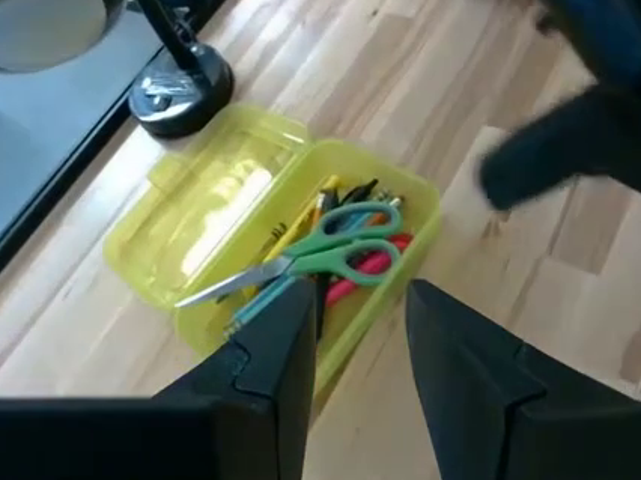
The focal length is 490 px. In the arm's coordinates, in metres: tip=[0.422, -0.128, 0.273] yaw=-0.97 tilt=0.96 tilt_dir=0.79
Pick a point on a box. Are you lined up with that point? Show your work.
Box: at (236, 185)
Spot straight below the gripper: (439, 462)
Offset right in the image: about -0.174 m
Offset up in the image: about 0.263 m
Image right, in the arm's axes = (cos(yaw), sin(yaw)) = (cos(-0.97), sin(-0.97)) = (0.565, -0.825)
Image up, in the arm's axes = (-sin(yaw), cos(yaw)) = (0.825, 0.565)
Move = offset right * image right + offset up * image up = -0.174 * (0.565, -0.825) + 0.263 * (0.825, 0.565) = (0.119, 0.292) m
Target = tip + move = (0.422, -0.128) + (0.119, 0.292) = (0.541, 0.164) m
Length of the move = sqrt(0.119^2 + 0.292^2) = 0.315 m
Lined up (within 0.02 m)? 0.315 >= 0.02, so no
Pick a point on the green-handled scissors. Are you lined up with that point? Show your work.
Green-handled scissors: at (321, 253)
Spot straight below the gripper: (439, 462)
Offset right in the image: about -0.075 m
Offset up in the image: about 0.153 m
Image right, in the arm's axes = (cos(yaw), sin(yaw)) = (cos(-0.97), sin(-0.97)) = (0.565, -0.825)
Image up, in the arm's axes = (-sin(yaw), cos(yaw)) = (0.825, 0.565)
Move = offset right * image right + offset up * image up = -0.075 * (0.565, -0.825) + 0.153 * (0.825, 0.565) = (0.084, 0.148) m
Target = tip + move = (0.422, -0.128) + (0.084, 0.148) = (0.506, 0.020) m
Length of the move = sqrt(0.084^2 + 0.148^2) = 0.170 m
Lined up (within 0.02 m)? 0.170 >= 0.02, so no
